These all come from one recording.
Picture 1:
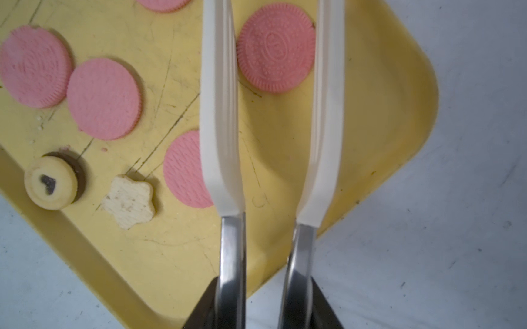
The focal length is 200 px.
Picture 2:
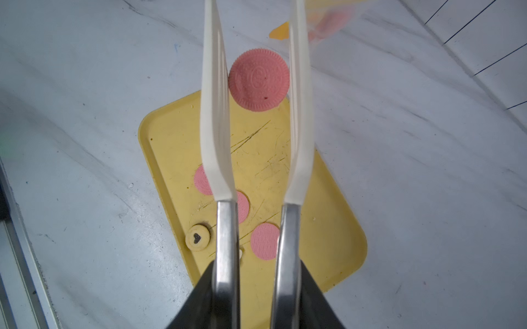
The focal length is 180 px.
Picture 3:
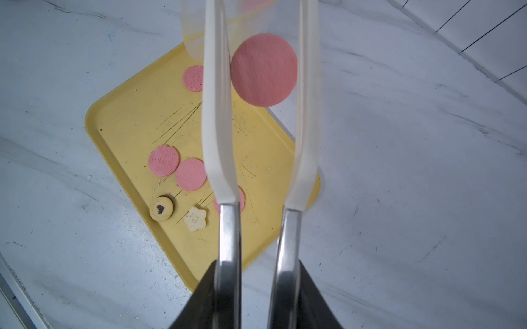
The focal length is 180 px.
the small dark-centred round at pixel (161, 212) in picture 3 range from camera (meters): 0.24
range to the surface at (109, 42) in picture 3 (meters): 0.31
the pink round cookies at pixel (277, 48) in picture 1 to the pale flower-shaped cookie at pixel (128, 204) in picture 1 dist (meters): 0.12
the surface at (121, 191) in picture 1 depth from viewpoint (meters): 0.12
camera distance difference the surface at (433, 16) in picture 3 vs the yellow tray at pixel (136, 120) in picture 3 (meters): 0.06
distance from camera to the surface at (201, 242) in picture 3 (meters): 0.25
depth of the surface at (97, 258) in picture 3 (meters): 0.24
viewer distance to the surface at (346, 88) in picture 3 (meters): 0.30
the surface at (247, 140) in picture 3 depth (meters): 0.28
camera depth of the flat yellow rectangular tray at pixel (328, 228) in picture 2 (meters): 0.25
